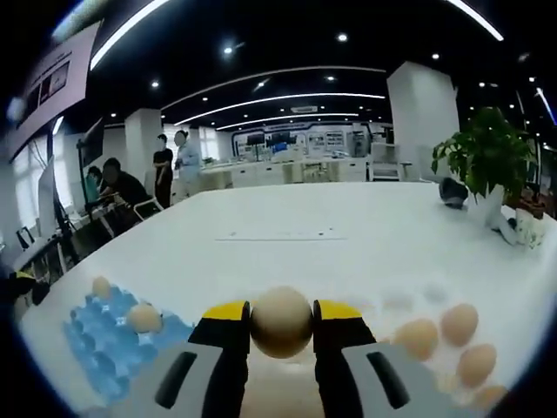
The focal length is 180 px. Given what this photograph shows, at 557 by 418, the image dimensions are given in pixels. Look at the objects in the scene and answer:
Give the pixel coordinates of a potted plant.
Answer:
(487, 161)

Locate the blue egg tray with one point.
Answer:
[113,344]

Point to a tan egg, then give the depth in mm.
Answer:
(281, 321), 85 mm

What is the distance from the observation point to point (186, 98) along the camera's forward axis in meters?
3.570

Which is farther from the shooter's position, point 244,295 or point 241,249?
point 241,249

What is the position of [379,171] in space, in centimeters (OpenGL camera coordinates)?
(143.2, 64.5, -235.1)

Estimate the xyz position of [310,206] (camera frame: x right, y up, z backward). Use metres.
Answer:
(0.089, 0.027, -0.566)

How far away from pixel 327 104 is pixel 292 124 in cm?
123.1

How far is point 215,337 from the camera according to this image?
63 mm

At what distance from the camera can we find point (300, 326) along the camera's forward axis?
8.6cm

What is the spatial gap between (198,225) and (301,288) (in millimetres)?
386

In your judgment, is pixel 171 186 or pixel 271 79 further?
pixel 271 79

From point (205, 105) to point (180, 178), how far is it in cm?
304.4

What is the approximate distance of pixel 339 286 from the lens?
22.9 centimetres

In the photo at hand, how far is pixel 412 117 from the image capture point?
2.230 metres

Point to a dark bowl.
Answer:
(453, 192)

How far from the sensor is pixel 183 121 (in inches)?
189.65

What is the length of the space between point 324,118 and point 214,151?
3.513 metres

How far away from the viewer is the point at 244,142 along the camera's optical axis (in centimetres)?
519.8

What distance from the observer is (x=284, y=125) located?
5.006 m
